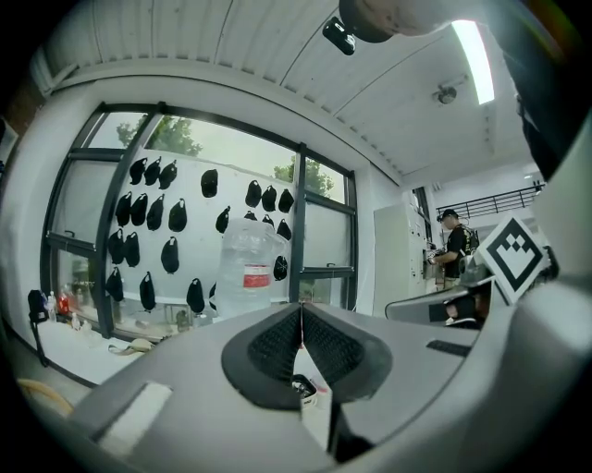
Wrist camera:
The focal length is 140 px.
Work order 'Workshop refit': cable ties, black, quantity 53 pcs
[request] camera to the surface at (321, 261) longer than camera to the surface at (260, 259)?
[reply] yes
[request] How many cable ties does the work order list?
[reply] The work order lists 53 cable ties.
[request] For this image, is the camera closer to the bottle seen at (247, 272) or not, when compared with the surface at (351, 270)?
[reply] yes
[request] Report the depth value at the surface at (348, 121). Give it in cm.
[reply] 142
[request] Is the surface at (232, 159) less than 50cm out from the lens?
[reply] no
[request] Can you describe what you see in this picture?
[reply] A fisheye view past a gripper shows a large clear plastic bottle in front of a white panel hung with many black items, with windows behind and a person in a dark cap standing off to the right.
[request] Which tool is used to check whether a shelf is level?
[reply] A spirit level.
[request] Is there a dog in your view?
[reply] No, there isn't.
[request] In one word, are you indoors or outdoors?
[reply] Indoors
